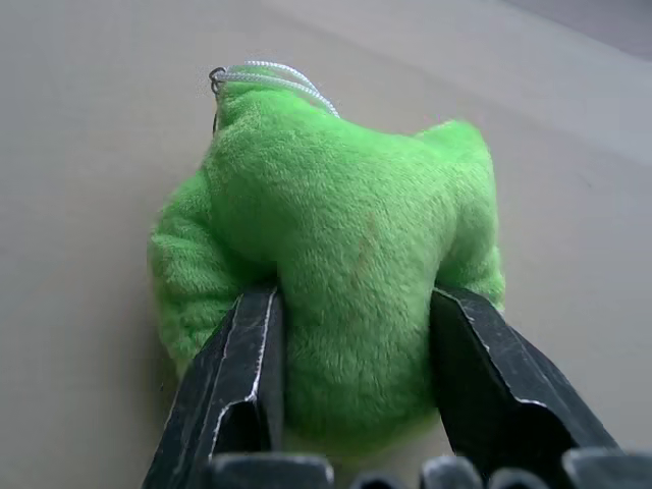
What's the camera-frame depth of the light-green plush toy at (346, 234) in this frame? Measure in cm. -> 8 cm
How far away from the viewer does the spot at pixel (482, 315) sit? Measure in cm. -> 7 cm
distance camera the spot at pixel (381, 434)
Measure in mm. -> 77 mm
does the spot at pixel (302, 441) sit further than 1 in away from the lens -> yes
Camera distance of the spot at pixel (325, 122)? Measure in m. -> 0.09 m
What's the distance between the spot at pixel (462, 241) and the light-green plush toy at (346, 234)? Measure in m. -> 0.03 m
